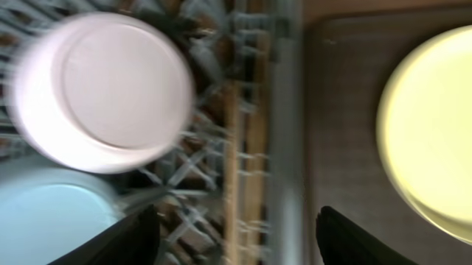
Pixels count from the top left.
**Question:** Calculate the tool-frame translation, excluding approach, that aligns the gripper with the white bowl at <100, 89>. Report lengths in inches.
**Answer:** 3.2 inches left / 1.3 inches up.

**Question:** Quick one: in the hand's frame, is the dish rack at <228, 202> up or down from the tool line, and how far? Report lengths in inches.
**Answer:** 3.3 inches down.

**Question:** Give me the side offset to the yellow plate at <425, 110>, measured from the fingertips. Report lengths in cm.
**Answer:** 17.4 centimeters right.

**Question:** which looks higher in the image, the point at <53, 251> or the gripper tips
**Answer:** The gripper tips.

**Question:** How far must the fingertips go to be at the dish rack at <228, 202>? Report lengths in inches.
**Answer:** 5.1 inches.

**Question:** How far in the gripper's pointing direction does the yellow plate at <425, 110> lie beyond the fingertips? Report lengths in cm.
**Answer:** 13.7 centimeters.

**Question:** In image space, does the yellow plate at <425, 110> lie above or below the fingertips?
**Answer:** Above.

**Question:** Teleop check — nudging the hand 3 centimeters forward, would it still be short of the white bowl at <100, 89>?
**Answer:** Yes.

